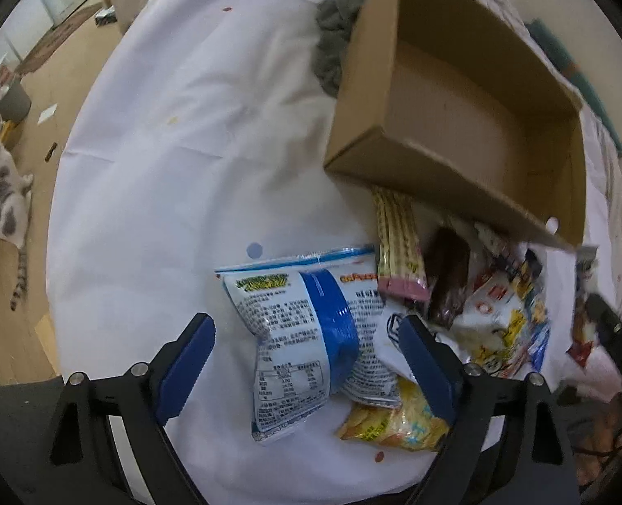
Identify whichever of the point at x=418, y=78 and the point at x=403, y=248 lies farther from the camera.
point at x=418, y=78
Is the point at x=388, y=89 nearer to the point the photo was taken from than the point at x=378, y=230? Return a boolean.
True
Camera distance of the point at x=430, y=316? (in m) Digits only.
0.154
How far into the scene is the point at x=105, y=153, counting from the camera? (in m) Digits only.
0.151
